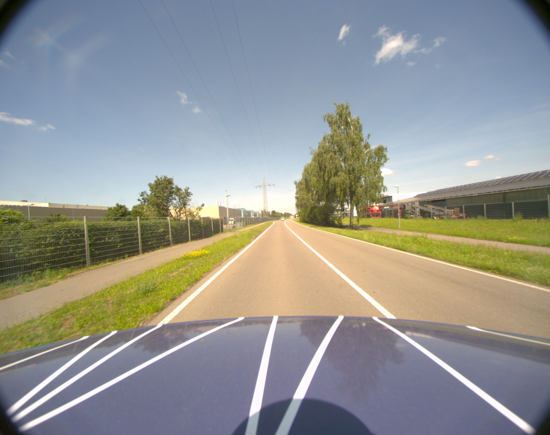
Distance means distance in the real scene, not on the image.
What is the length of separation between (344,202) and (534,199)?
64.8 ft

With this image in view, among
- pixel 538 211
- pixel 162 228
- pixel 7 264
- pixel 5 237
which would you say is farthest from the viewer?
pixel 538 211

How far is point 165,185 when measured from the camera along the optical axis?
14980 mm

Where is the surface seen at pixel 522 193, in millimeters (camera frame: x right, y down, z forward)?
(27502, -2958, 21578)

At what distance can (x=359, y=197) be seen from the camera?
67.7 feet

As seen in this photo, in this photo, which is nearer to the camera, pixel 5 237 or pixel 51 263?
pixel 5 237

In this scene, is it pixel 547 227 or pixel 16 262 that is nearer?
pixel 16 262

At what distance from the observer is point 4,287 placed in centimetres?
586

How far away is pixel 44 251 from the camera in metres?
6.55

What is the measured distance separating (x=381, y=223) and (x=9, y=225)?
34.8m

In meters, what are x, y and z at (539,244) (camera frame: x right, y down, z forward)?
(14.89, 1.39, 10.93)

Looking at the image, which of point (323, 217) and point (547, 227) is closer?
point (547, 227)

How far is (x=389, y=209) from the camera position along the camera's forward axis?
142 ft

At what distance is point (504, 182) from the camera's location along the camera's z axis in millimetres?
32668

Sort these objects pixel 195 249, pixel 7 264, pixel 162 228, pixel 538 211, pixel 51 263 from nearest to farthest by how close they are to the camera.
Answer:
1. pixel 7 264
2. pixel 51 263
3. pixel 195 249
4. pixel 162 228
5. pixel 538 211

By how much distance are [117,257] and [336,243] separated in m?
11.7

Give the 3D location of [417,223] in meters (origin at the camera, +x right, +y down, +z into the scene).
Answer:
(19.10, 0.48, 26.02)

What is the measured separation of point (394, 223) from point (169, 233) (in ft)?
93.9

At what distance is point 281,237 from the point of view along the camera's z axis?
1645 centimetres

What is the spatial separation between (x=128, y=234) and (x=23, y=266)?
12.7 ft

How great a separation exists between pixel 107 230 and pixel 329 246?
11.0 metres

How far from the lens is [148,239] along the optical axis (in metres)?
11.2

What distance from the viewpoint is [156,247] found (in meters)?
11.8
